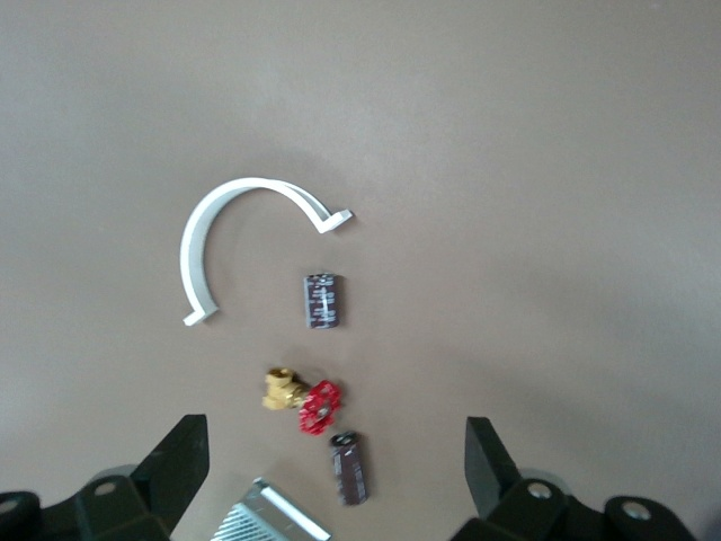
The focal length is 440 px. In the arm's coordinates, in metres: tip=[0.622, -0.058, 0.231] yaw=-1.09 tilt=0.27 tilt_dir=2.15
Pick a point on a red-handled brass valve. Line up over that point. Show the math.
Red-handled brass valve: at (306, 402)
Spot straight below the gripper: (422, 314)
Gap right in the picture: about -0.097 m
Gap up in the picture: about -0.074 m
Picture right, in the arm's axes = (cos(yaw), sin(yaw)) = (cos(-1.09), sin(-1.09)) = (0.462, -0.887)
Picture up, in the arm's axes = (-sin(yaw), cos(yaw)) = (0.887, 0.462)
Move = gap right * picture right + gap up * picture up = -0.097 * (0.462, -0.887) + (-0.074) * (0.887, 0.462) = (-0.110, 0.052) m
Target = tip + move = (0.622, -0.058) + (-0.110, 0.052) = (0.512, -0.006) m
Length of the move = sqrt((-0.110)^2 + 0.052^2) = 0.122 m
Lined up before moving (within 0.02 m)? 0.122 >= 0.02, so no
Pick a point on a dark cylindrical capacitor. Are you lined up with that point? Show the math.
Dark cylindrical capacitor: at (349, 468)
Spot straight below the gripper: (422, 314)
Gap right in the picture: about -0.066 m
Gap up in the picture: about -0.145 m
Picture right, in the arm's axes = (cos(yaw), sin(yaw)) = (cos(-1.09), sin(-1.09)) = (0.462, -0.887)
Picture up, in the arm's axes = (-sin(yaw), cos(yaw)) = (0.887, 0.462)
Move = gap right * picture right + gap up * picture up = -0.066 * (0.462, -0.887) + (-0.145) * (0.887, 0.462) = (-0.159, -0.008) m
Target = tip + move = (0.622, -0.058) + (-0.159, -0.008) = (0.463, -0.066) m
Length of the move = sqrt((-0.159)^2 + (-0.008)^2) = 0.159 m
Lined up (within 0.02 m)? 0.159 >= 0.02, so no
